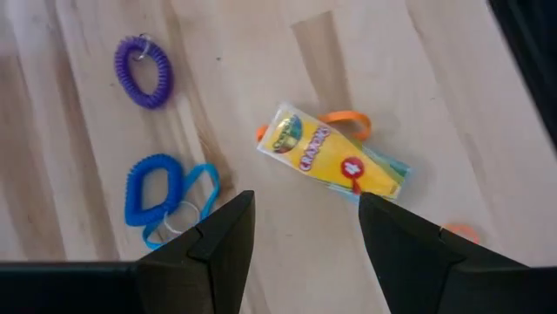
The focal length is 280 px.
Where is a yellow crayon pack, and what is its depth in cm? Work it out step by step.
Location: (332, 163)
Edge pixels: (269, 125), (399, 192)
Apparent size = sqrt((399 - 269)^2 + (192 - 125)^2) = 146 px
Actual size: about 9.6 cm
Distance from the camera = focal length * actual size / apparent size = 280 * 9.6 / 146 = 18.4 cm
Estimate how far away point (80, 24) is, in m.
0.235
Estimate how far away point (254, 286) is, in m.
0.202
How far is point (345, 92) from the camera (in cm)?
20.4
